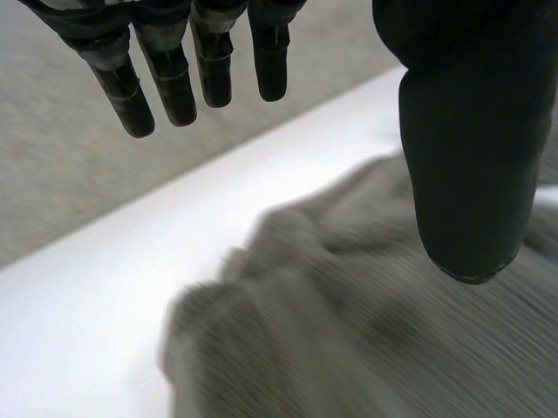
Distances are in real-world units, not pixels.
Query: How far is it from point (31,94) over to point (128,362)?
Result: around 20.0 inches
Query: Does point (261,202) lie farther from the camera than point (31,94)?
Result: no
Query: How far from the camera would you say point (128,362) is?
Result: around 10.8 inches
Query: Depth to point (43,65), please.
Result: around 21.7 inches
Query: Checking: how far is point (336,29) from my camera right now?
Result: around 30.2 inches
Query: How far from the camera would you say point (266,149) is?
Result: around 25.3 inches
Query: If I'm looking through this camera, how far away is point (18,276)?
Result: around 21.4 inches
